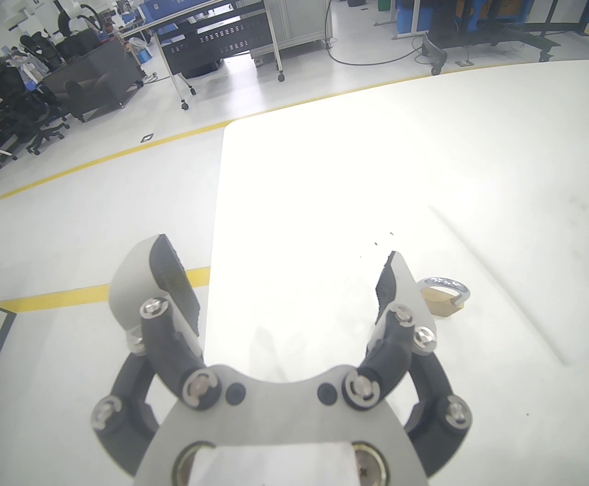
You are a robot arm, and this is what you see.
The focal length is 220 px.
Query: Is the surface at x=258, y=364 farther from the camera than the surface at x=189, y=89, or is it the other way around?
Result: the surface at x=189, y=89
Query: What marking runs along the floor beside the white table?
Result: Yellow stripes
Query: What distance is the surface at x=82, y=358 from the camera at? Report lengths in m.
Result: 1.054 metres
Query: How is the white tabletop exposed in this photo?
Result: The tabletop is very bright and looks overexposed, with little surface detail visible.
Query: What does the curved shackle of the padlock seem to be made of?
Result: It seems to be made of shiny, silver-coloured metal.
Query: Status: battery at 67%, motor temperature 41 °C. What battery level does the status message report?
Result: 67%
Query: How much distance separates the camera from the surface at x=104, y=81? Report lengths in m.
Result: 2.724 metres
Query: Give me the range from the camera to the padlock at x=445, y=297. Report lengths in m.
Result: 0.183 metres
